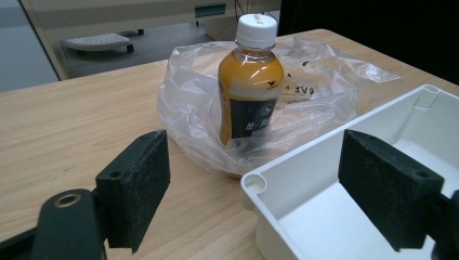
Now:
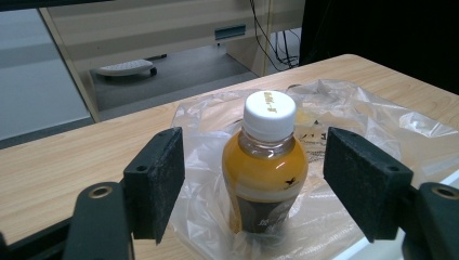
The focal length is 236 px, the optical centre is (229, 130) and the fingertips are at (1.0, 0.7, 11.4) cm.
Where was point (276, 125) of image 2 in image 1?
[262, 33]
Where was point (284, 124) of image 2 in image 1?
[268, 33]
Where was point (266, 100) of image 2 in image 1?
[255, 18]
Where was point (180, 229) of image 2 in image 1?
[182, 132]
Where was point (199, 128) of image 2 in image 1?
[191, 70]
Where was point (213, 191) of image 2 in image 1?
[207, 111]
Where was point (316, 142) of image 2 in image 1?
[291, 94]
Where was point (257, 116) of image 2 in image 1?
[249, 26]
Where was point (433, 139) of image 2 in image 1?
[382, 84]
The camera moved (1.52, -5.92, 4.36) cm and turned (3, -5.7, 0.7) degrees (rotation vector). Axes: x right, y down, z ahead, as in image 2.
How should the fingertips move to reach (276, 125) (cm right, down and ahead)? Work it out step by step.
Same point in image 1: (262, 33)
Lens distortion: small
Without the rotation = (262, 33) rotated by (-3, 5.7, -0.7) degrees = (284, 45)
Shift in y = 45 − 125 = -80 px
Pixels from centre = 45 − 130 = -85 px
Depth = (focal length × move down − pixels from centre × move ahead) ÷ shift = (236 × (-5.92) − (-85) × 4.36) ÷ (-80) = (-1397.12 − (-370.6)) ÷ (-80) = -1026.52 ÷ (-80) = 12.8 cm
Right of the camera = (x − centre x) × depth ÷ focal length = (276 − 229) × 12.8 ÷ 236 = 2.5 cm
Down from the camera = (y − centre y) × depth ÷ focal length = (125 − 130) × 12.8 ÷ 236 = -0.3 cm
From the fingertips = (right, down, depth) − fingertips = (2.5, -0.3, 12.8) − (1.0, 0.7, 11.4) = (1.5, -1.0, 1.4) cm
Is that point where the fingertips would close? no
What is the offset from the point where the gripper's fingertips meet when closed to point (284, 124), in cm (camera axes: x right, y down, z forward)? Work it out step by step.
Same point in image 1: (268, 33)
Lens distortion: small
Without the rotation = (268, 33) rotated by (-3, 5.7, -0.7) degrees = (290, 45)
Shift in y = 45 − 124 = -79 px
Pixels from centre = 45 − 130 = -85 px
Depth = (focal length × move down − pixels from centre × move ahead) ÷ shift = (236 × (-5.92) − (-85) × 4.36) ÷ (-79) = (-1397.12 − (-370.6)) ÷ (-79) = -1026.52 ÷ (-79) = 13.0 cm
Right of the camera = (x − centre x) × depth ÷ focal length = (284 − 229) × 13.0 ÷ 236 = 3.0 cm
Down from the camera = (y − centre y) × depth ÷ focal length = (124 − 130) × 13.0 ÷ 236 = -0.3 cm
From the fingertips = (right, down, depth) − fingertips = (3.0, -0.3, 13.0) − (1.0, 0.7, 11.4) = (2.0, -1.0, 1.6) cm
Is that point where the fingertips would close? no
